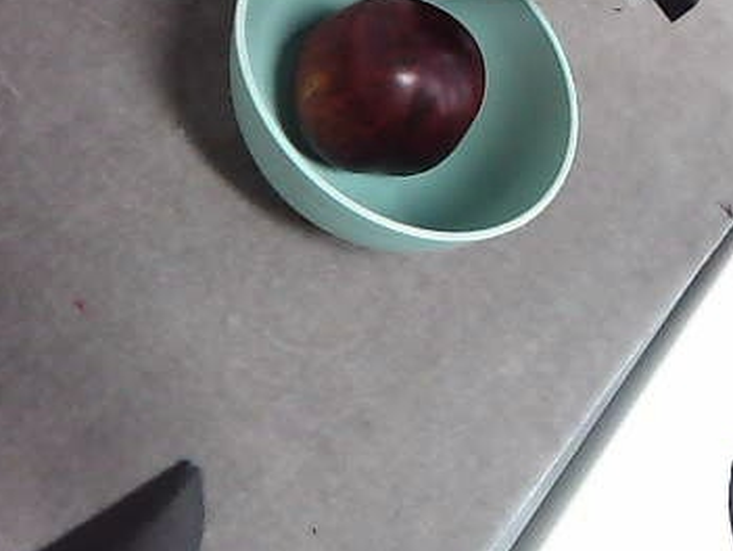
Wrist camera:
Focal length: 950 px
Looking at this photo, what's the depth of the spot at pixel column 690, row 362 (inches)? 14.8 in
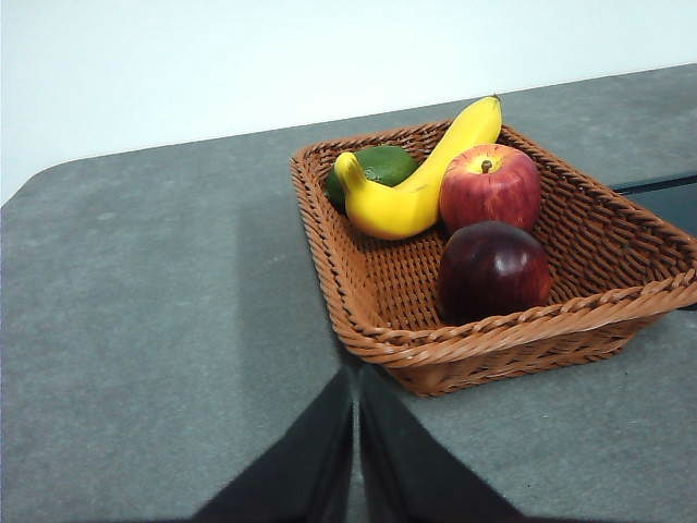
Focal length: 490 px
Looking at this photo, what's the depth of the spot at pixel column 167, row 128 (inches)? 26.9 in
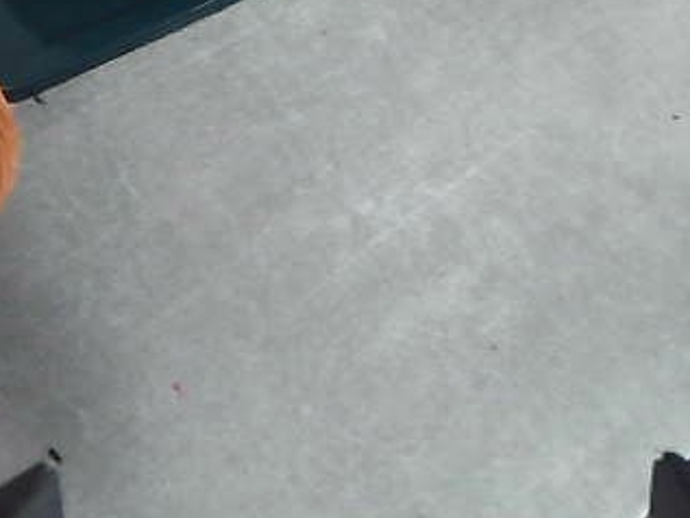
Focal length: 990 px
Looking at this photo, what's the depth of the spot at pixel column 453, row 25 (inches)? 17.0 in
